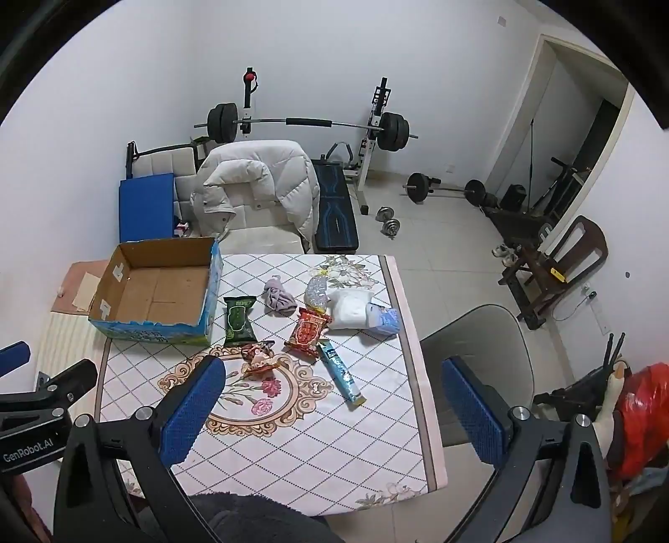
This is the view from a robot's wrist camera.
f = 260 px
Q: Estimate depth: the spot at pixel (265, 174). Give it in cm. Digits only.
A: 102
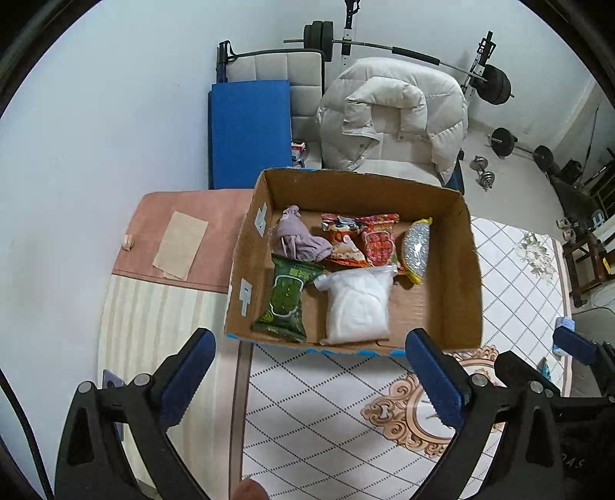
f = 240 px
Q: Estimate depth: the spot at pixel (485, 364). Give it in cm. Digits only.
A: 33
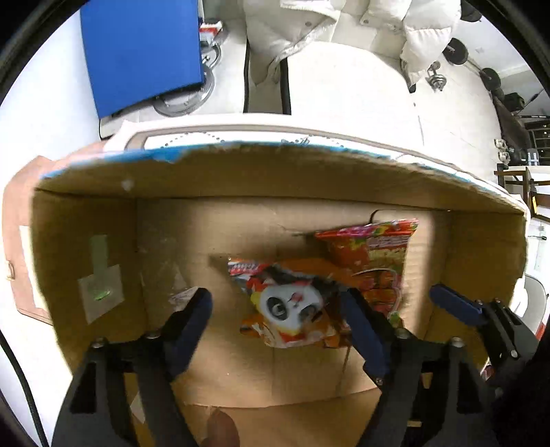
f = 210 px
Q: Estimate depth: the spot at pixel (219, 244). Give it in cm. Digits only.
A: 16
